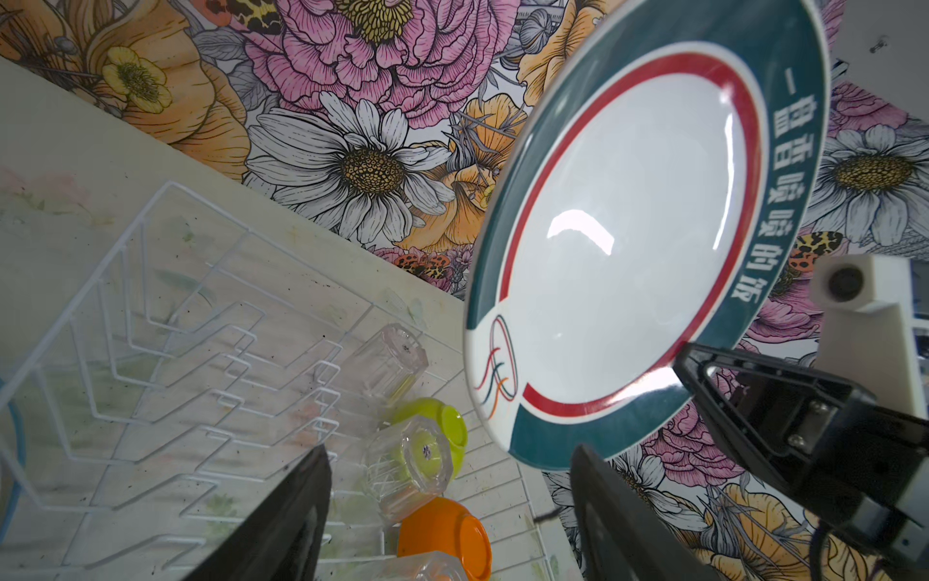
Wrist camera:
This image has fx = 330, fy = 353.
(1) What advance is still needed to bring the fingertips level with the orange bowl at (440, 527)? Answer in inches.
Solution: Approx. 5.2 inches.
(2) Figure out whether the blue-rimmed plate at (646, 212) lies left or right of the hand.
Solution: It's right for the blue-rimmed plate at (646, 212).
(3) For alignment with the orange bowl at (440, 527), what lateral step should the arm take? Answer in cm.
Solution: 1.0 centimeters to the left, more or less.
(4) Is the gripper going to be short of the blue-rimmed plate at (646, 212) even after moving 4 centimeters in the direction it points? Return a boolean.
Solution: true
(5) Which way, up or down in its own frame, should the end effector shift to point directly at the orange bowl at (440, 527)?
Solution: Shift down.
